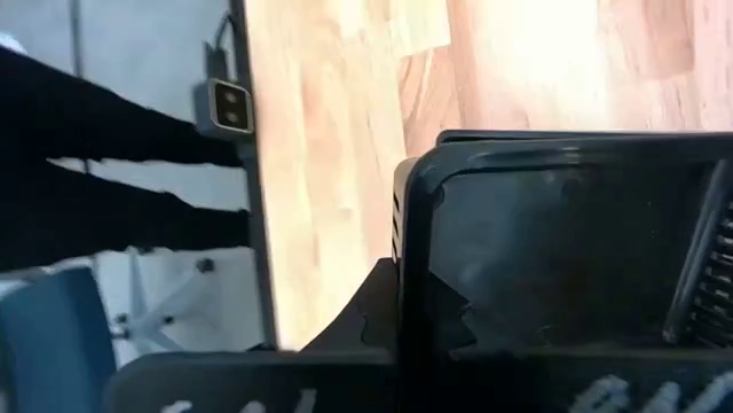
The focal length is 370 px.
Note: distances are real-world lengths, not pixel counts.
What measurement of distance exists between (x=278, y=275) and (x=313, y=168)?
106 mm

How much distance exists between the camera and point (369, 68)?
307 millimetres

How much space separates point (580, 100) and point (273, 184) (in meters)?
0.256

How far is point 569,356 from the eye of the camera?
1.39 inches

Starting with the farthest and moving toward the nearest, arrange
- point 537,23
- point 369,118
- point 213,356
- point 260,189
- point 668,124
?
point 260,189 > point 369,118 > point 537,23 > point 668,124 > point 213,356

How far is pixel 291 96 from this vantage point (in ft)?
1.117

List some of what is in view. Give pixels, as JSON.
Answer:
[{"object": "black basket", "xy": [561, 252]}]

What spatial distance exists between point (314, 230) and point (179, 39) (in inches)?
52.20

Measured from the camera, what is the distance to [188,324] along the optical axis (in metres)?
1.335

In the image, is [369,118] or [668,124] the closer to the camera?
[668,124]

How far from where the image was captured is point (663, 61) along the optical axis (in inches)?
8.76

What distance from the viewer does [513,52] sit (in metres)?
0.259

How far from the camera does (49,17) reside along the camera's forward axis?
166.7 centimetres

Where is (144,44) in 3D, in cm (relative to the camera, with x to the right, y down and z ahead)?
(-84.0, -62.3, 140.3)

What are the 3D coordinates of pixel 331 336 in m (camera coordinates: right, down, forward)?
(-0.006, 0.022, 0.062)

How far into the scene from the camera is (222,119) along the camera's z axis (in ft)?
1.061

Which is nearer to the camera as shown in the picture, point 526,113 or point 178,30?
point 526,113
